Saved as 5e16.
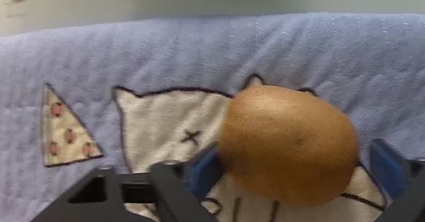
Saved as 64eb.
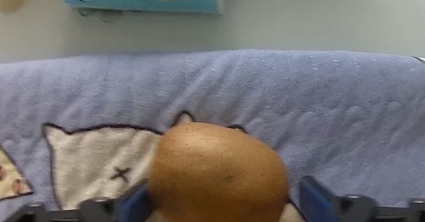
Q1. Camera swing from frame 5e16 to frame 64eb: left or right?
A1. right

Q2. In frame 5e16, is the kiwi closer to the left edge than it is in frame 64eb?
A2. no

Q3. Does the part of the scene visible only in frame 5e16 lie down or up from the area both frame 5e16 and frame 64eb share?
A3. down

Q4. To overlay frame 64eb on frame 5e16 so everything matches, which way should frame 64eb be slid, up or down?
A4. up

